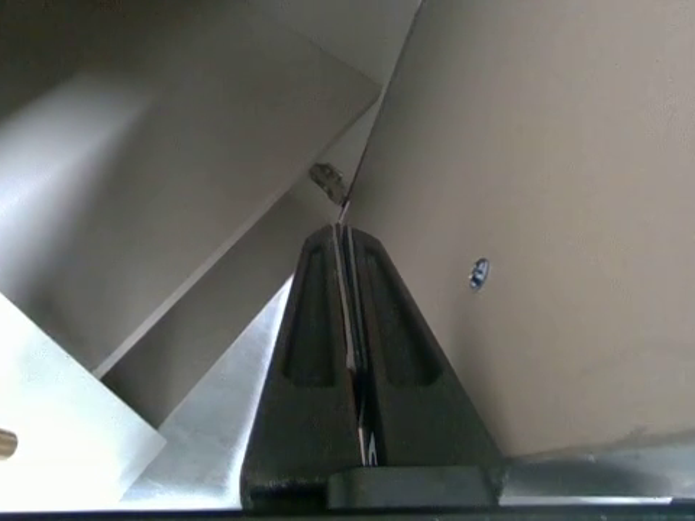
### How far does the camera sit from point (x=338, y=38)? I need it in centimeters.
about 52.9 centimeters

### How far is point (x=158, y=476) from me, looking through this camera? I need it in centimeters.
about 63.0 centimeters

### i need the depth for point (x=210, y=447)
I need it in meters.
about 0.671 meters

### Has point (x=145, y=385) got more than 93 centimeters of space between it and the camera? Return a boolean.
false

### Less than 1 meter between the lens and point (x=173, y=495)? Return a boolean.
true

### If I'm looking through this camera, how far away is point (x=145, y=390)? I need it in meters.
about 0.596 meters

